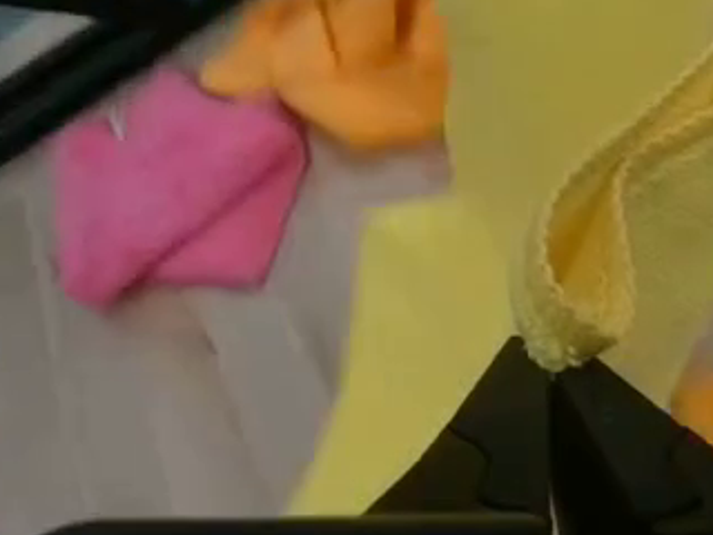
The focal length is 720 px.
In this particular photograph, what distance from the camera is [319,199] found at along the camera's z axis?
43.5 centimetres

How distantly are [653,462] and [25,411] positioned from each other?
0.444 m

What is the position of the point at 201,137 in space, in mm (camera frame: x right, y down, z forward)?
(-95, -83, 479)

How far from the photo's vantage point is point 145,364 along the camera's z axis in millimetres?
427

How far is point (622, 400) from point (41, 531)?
1.267 ft

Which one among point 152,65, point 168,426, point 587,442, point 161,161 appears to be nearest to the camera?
point 587,442

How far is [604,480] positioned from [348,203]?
359mm

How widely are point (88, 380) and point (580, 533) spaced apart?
0.400 m

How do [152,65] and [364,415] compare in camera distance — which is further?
[152,65]

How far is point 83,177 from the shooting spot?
19.92 inches

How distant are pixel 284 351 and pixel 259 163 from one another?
12.2 centimetres

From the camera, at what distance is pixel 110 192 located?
48.4 centimetres

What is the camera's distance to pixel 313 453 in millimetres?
348

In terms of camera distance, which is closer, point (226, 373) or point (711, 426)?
point (711, 426)

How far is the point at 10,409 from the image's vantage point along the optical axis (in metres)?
0.457

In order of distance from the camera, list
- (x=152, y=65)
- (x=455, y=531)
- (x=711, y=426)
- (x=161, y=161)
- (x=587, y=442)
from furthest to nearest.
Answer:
(x=152, y=65) > (x=161, y=161) > (x=711, y=426) > (x=587, y=442) > (x=455, y=531)

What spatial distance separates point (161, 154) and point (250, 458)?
0.224 m

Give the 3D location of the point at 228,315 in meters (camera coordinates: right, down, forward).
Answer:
(-0.068, 0.026, 0.419)

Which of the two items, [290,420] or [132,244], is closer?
[290,420]

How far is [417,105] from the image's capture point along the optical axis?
0.414m

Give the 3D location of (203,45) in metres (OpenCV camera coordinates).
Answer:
(-0.116, -0.173, 0.584)

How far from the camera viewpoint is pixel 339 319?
381 mm

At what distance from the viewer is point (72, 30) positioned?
674 millimetres
